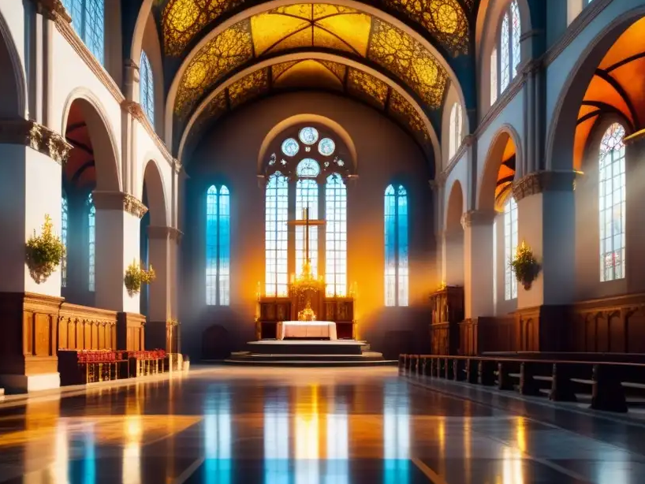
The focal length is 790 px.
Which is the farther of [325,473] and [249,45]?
[249,45]

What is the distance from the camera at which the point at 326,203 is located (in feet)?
119

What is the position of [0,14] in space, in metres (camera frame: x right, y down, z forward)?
(-5.50, -3.89, 13.41)

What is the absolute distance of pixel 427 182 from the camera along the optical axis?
119 ft

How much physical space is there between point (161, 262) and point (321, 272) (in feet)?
29.2

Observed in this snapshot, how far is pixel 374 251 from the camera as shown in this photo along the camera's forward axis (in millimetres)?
35643

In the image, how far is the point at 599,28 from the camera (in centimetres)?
1611

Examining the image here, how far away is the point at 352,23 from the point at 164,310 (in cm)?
1276

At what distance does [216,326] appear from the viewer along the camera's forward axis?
34444 mm

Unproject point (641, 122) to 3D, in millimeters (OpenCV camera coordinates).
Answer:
(8748, -3277, 21649)

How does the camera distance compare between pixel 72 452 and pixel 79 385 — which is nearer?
pixel 72 452

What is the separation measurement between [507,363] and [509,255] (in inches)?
678

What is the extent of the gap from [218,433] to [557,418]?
154 inches

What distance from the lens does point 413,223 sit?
117ft

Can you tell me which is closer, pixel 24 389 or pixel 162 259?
pixel 24 389

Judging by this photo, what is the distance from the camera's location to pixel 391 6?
26.7 meters

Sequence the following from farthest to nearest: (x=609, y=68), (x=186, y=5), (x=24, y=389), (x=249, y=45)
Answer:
(x=249, y=45), (x=186, y=5), (x=609, y=68), (x=24, y=389)

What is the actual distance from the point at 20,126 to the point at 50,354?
4.50 meters

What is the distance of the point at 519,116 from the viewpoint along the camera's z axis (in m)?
20.9

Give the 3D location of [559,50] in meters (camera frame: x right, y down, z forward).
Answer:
(5.49, -4.43, 18.28)

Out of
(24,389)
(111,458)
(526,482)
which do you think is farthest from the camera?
(24,389)

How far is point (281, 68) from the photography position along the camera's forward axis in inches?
1342

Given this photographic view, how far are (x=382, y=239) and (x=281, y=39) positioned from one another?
10.0 m
